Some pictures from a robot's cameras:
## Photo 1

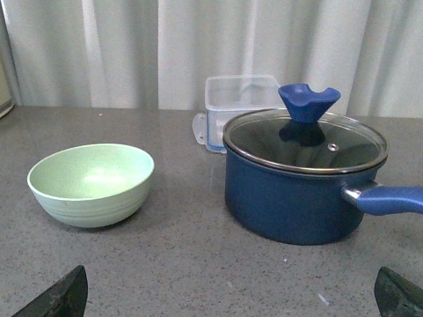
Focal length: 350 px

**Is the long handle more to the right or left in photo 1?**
right

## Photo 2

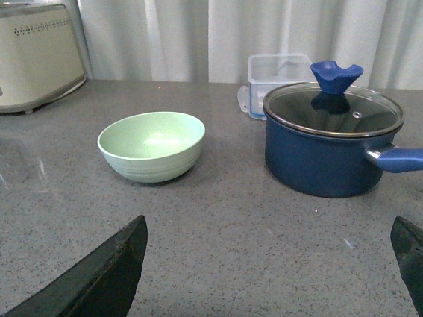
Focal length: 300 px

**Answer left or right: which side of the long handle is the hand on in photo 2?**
left

